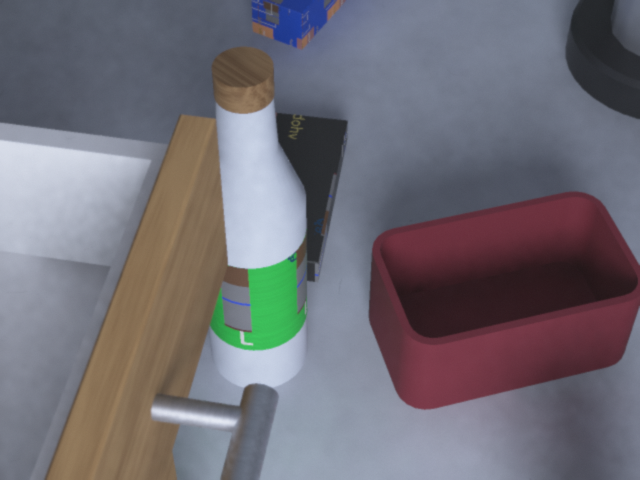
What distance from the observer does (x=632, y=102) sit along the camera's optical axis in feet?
2.906

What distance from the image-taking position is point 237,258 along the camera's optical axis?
2.131 ft

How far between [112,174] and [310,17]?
558 mm

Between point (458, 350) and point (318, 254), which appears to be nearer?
point (458, 350)

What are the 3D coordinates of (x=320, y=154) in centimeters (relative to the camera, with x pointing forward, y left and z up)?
(84.5, 0.0, 5.9)

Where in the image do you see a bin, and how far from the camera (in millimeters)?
(500, 287), 790 millimeters

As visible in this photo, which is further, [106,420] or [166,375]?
[166,375]

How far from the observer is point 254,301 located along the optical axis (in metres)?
0.676

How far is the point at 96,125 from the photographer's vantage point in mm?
893

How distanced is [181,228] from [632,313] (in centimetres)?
42.1

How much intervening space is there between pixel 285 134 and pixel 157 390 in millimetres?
512

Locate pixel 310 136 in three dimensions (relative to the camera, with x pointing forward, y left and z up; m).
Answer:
(0.857, 0.007, 0.073)

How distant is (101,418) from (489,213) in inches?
18.34

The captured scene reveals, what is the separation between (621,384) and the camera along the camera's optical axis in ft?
2.442

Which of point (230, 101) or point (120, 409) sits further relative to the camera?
point (230, 101)

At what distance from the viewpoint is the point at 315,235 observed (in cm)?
79.6

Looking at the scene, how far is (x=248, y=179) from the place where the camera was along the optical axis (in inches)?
24.41

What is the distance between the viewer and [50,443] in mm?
326
